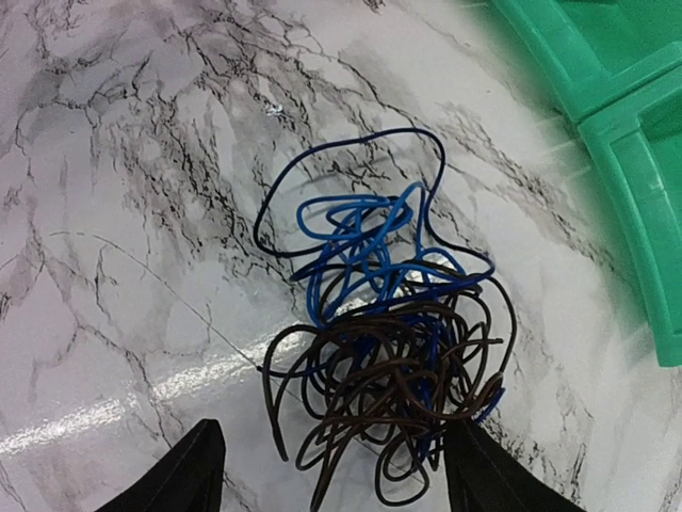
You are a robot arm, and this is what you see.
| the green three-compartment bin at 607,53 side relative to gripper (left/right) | right |
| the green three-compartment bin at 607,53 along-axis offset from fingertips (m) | 0.160 |
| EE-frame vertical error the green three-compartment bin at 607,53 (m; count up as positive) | 0.134 |
